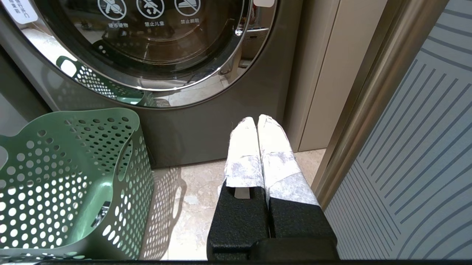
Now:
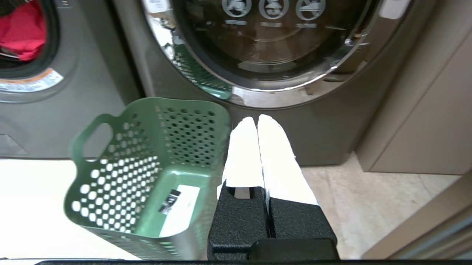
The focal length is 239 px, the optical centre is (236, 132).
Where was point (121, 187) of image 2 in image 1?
[37, 209]
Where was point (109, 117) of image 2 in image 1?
[2, 138]
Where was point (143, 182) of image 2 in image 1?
[68, 200]
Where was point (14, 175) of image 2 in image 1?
out of view
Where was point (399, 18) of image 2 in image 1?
[274, 5]
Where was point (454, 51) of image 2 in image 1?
[330, 32]
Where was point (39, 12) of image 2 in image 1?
out of view
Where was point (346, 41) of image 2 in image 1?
[236, 31]
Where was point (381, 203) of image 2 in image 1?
[310, 179]
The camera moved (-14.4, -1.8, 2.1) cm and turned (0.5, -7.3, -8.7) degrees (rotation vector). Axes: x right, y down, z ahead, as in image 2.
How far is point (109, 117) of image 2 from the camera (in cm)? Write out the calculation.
Match in image 1: (2, 138)
Lens distortion: small
Without the rotation = (2, 138) rotated by (-0.5, 7.3, 8.7) degrees = (57, 110)
Disparity in x = 57 - 109 = -52 px
Pixels from centre = 57 - 236 = -179 px
Depth = (focal length * move right - pixels from centre * move ahead) / disparity = (239 * (-14.4) - (-179) * 2.1) / (-52) = (-3441.6 - (-375.9)) / (-52) = -3065.7 / (-52) = 59.0 cm
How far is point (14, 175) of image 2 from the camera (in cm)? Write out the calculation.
Match in image 1: out of view, so can't triangulate
Estimated depth: about 84.7 cm
